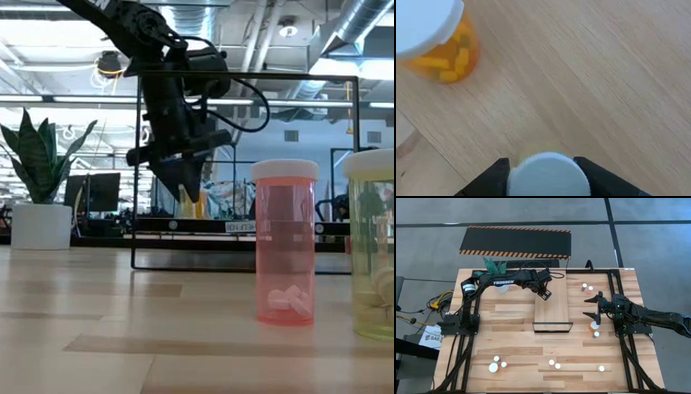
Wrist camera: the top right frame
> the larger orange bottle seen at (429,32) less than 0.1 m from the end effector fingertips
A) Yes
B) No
A
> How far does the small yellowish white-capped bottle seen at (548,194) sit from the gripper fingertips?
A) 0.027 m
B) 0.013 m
A
